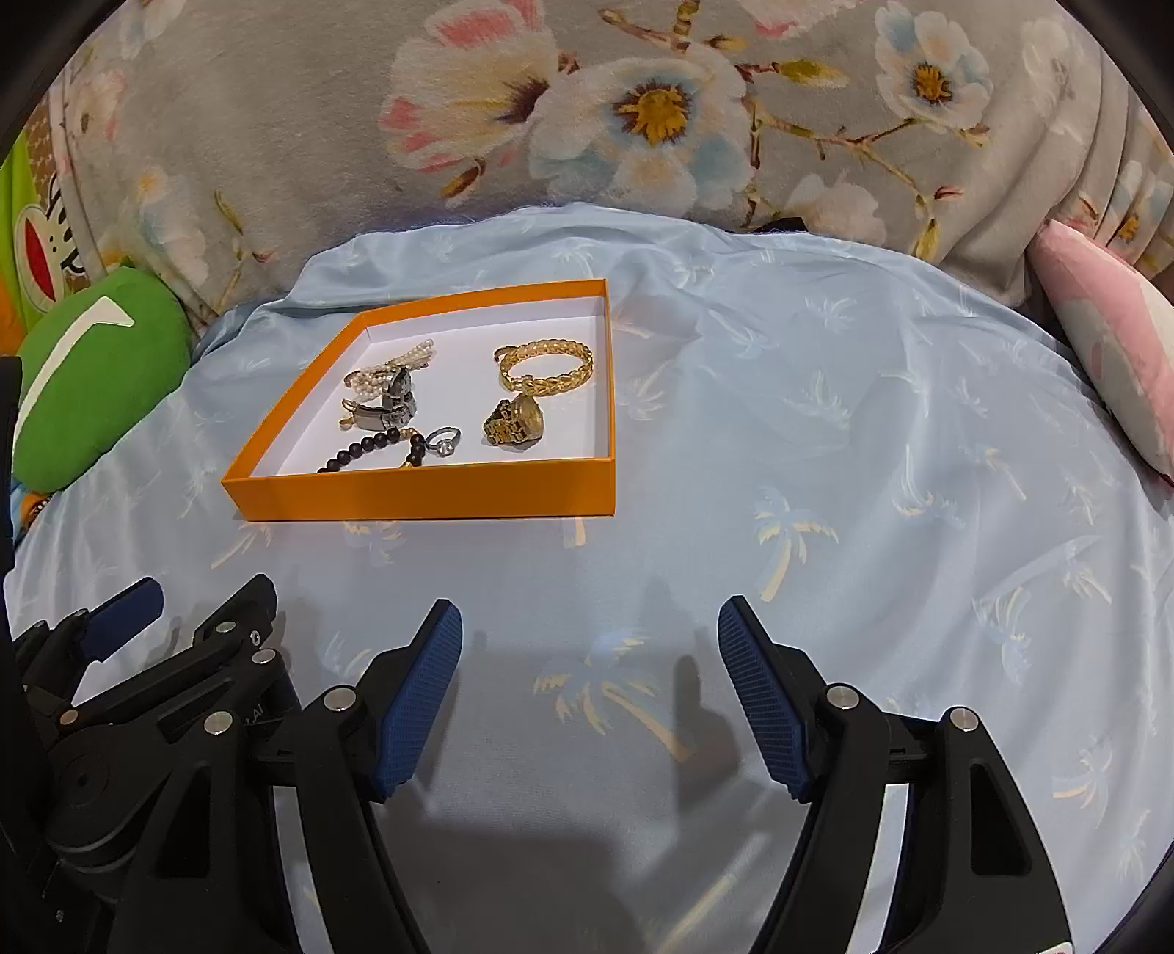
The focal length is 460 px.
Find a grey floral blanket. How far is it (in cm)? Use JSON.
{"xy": [587, 111], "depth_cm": 31.0}
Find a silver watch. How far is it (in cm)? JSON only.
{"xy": [388, 406], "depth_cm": 25.5}
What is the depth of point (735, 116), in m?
0.307
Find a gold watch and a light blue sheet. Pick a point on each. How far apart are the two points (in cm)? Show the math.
Gold watch: at (513, 425), depth ≈ 21.9 cm
Light blue sheet: at (880, 478), depth ≈ 19.2 cm
Gap in the image plane ≈ 18.2 cm
Depth gap = 21.9 − 19.2 = 2.7 cm
Distance = √(gap in the image plane² + depth gap²) = √(18.2² + 2.7²) = 18.4 cm
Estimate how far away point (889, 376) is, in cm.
23.6
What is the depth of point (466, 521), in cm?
19.5
